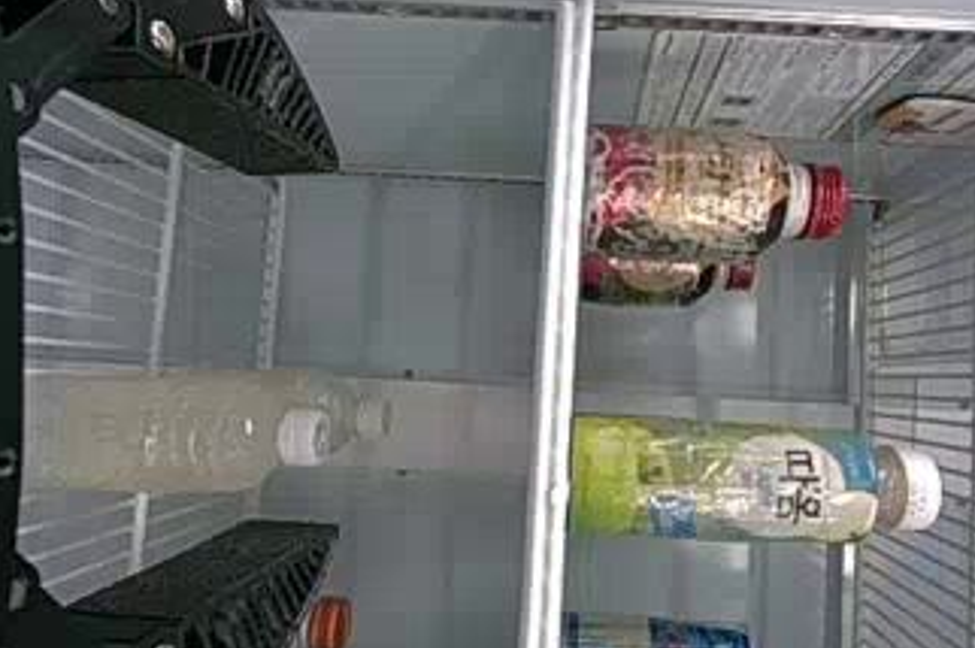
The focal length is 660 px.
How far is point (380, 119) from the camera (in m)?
0.48
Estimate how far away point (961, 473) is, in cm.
45.0
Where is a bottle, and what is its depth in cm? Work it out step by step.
Pixel: (688, 479)
Endpoints: (753, 539), (759, 427)
Span in pixels = sqrt((759 - 753)^2 + (539 - 427)^2) = 112 px
True span: about 5.2 cm
Depth = focal length * true span / span in pixels = 660 * 5.2 / 112 = 30.6 cm
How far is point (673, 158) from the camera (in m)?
0.30
